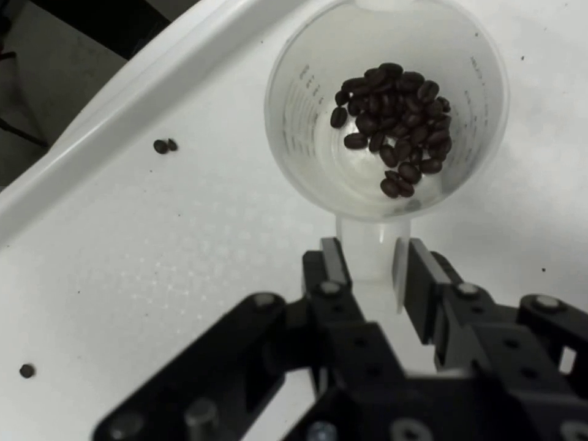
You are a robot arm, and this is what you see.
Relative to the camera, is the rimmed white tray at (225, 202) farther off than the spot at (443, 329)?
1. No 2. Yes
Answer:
2
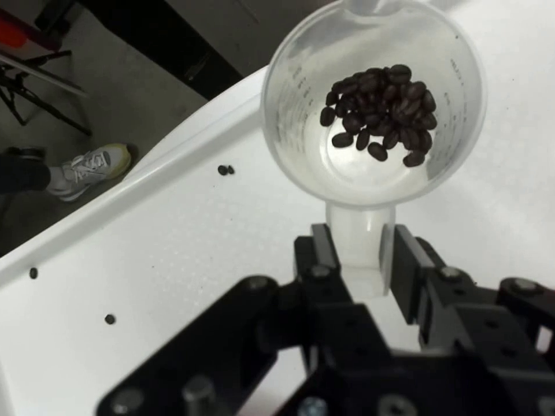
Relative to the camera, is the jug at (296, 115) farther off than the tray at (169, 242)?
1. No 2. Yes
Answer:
1
